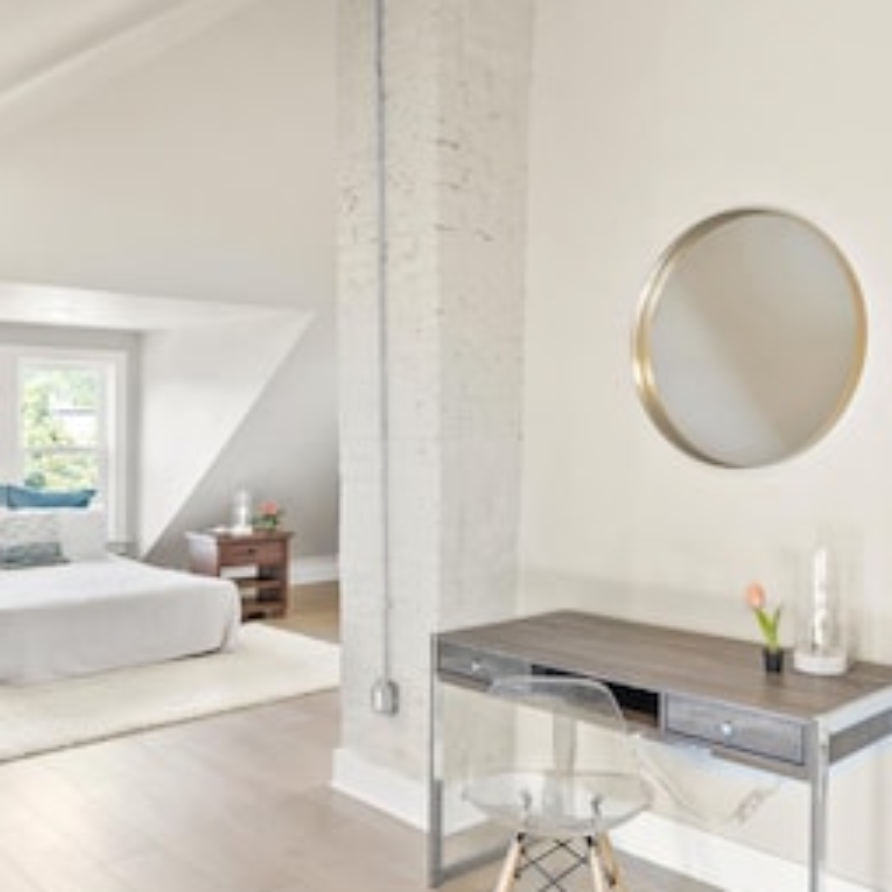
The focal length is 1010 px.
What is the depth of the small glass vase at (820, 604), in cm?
262.7
